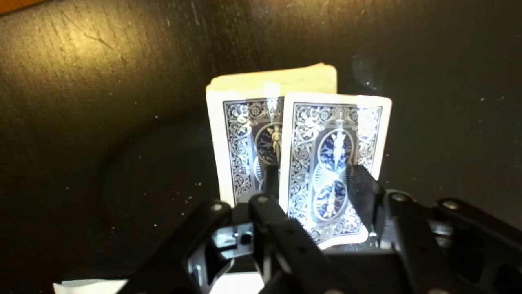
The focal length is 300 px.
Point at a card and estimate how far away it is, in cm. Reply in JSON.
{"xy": [336, 123], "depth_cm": 14.5}
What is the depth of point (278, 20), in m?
0.154
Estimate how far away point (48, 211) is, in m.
0.179
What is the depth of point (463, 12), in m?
0.156
